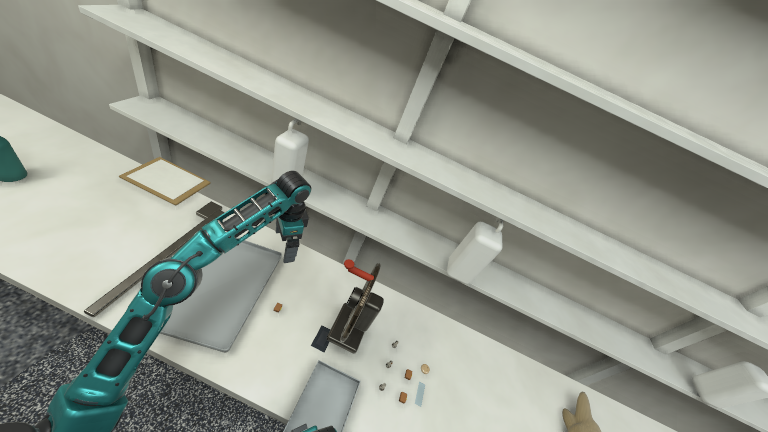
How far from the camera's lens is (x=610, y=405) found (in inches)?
49.59

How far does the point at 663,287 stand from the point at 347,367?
1205 millimetres

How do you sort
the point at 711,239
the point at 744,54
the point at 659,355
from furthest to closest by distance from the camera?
the point at 659,355 → the point at 711,239 → the point at 744,54

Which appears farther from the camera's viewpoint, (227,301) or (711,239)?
(711,239)

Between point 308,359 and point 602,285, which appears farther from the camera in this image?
point 602,285

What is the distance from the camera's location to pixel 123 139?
2012mm

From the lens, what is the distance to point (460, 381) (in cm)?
111.0

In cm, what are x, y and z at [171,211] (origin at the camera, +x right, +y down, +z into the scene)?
(-89.4, -1.9, 120.8)

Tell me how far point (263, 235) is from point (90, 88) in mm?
1689

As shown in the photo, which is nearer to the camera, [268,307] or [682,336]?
[268,307]

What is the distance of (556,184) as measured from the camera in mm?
1160

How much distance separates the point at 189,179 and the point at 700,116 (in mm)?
1957

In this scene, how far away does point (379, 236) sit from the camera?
52.58 inches

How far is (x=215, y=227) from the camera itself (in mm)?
575

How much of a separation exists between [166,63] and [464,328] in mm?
1881

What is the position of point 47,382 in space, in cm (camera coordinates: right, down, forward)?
(-156.7, 77.5, 133.7)

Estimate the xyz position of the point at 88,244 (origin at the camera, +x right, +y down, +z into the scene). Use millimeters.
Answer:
(-1038, 100, 1009)

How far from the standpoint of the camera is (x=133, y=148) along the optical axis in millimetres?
2036

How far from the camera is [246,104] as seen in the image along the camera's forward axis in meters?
1.384

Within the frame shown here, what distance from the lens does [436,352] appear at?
1.161 meters

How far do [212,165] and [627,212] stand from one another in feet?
6.831

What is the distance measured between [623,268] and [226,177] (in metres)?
2.001

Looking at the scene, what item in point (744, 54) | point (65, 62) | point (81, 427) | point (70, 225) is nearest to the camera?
point (81, 427)
